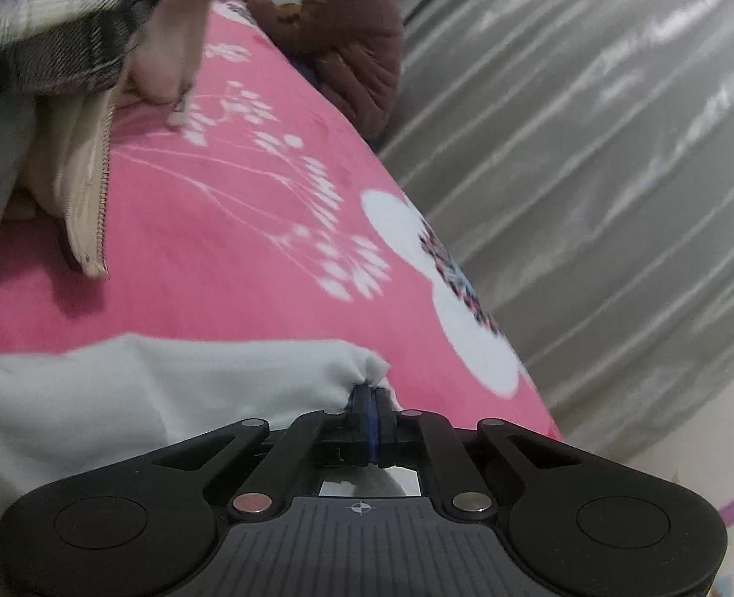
[request] Please verify whether the lens is less than 41 centimetres from the surface at (x=476, y=339).
Options: Yes | No
[reply] Yes
[request] Please verify whether the lens is less than 20 centimetres from the surface at (x=69, y=166).
Options: Yes | No
[reply] Yes
[request] Please verify whether the lens is less than 70 centimetres from the surface at (x=512, y=156).
Options: No | Yes
[reply] No
[request] Please verify whether the lens is less than 1.8 centimetres from the surface at (x=208, y=570).
Options: No | Yes
[reply] No
[request] Please verify whether the lens is less than 3.5 centimetres from the surface at (x=143, y=314).
Options: No | Yes
[reply] No
